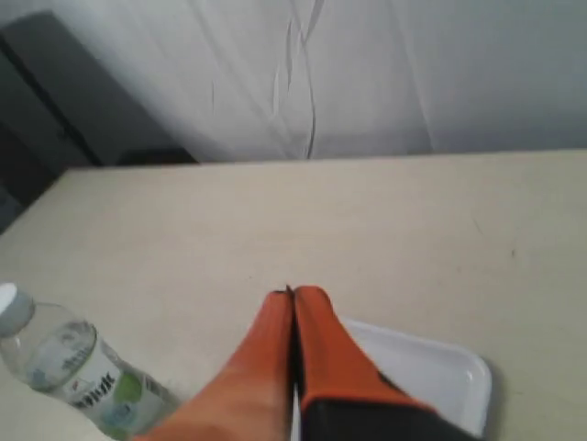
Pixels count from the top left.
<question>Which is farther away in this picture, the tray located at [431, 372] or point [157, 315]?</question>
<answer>point [157, 315]</answer>
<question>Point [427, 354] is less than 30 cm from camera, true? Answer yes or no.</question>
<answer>no</answer>
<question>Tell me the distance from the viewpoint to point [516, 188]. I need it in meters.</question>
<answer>approx. 0.59 m</answer>
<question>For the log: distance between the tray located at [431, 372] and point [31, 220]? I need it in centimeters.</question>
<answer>approx. 87 cm</answer>
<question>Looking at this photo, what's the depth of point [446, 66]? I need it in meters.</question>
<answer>approx. 0.64 m</answer>
